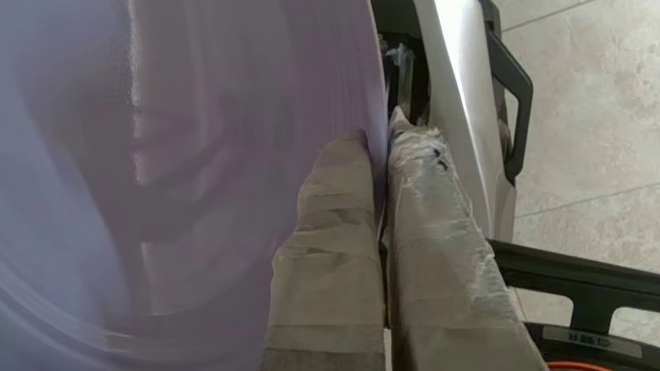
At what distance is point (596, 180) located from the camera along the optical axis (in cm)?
108.6

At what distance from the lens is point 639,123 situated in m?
1.026

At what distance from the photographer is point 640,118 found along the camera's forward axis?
3.351 feet

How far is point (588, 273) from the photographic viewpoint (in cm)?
29.4

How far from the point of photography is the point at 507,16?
3.360 ft

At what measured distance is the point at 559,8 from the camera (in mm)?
994

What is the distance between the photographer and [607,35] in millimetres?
987

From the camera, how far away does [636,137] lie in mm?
1037

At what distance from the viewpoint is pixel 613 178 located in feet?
3.529
